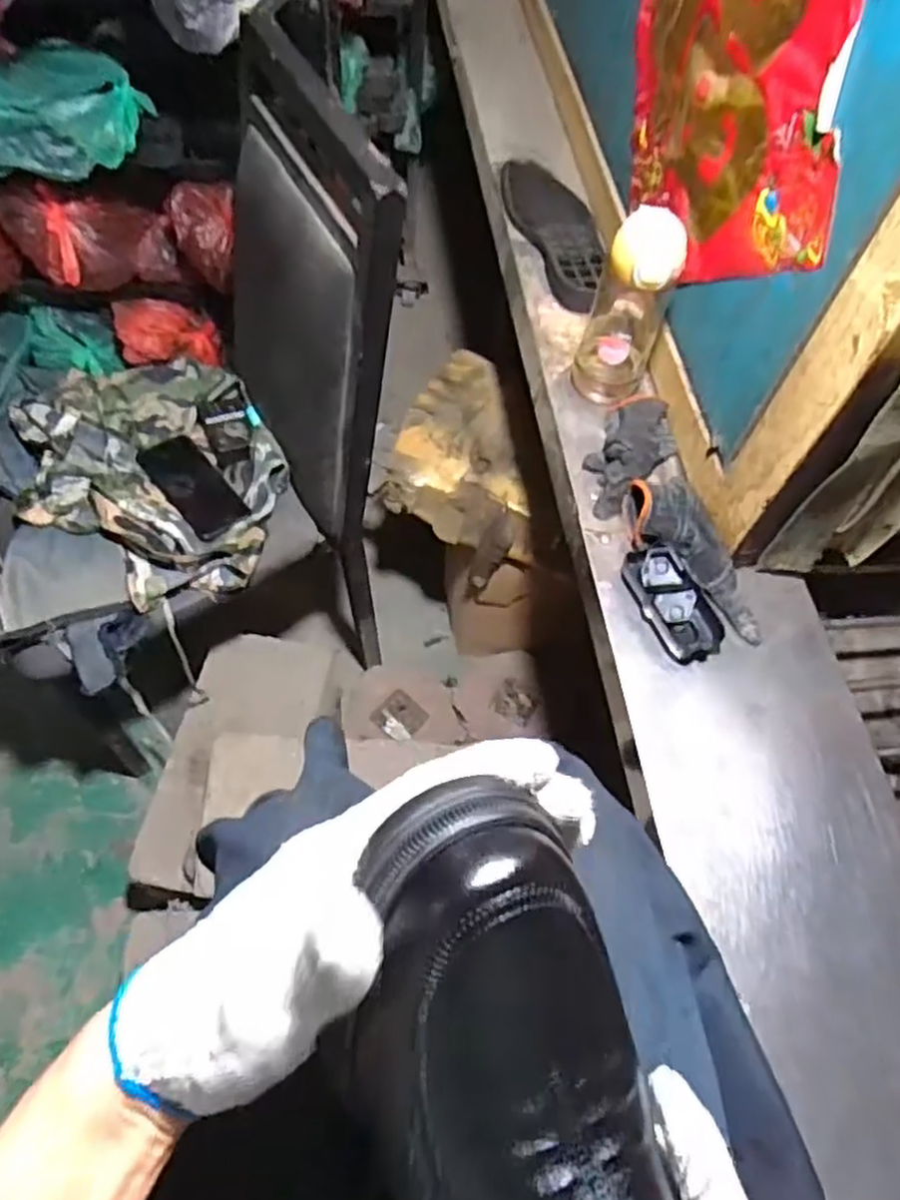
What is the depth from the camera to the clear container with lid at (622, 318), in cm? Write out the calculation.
Edges: (663, 207), (598, 404)
Real size across the line of sight ≈ 21.2 cm
Apparent size = √((663 − 598)² + (404 − 207)²) = 207 px
Focal length ≈ 740 px
Distance from the camera = focal length × real size ÷ apparent size = 740 × 21.2 ÷ 207 = 75.8 cm
